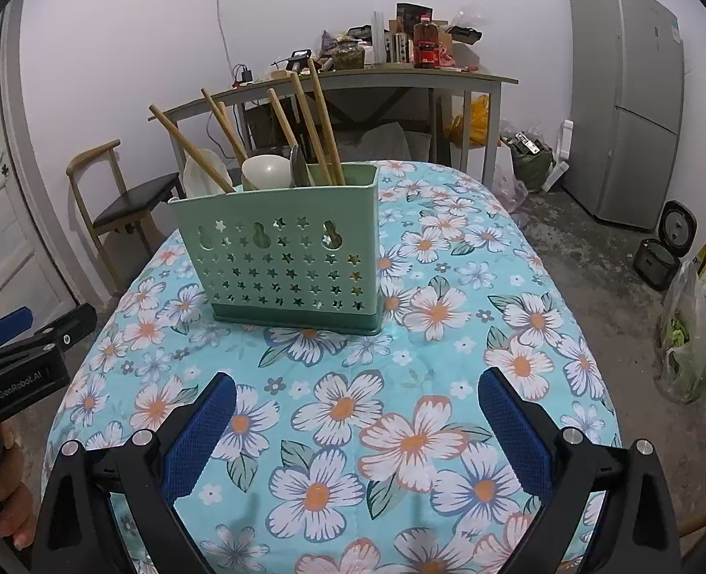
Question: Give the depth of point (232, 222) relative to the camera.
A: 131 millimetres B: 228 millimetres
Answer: B

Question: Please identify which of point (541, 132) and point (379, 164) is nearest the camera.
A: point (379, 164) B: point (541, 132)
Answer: A

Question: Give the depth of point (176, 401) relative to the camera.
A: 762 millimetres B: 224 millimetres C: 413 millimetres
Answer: B

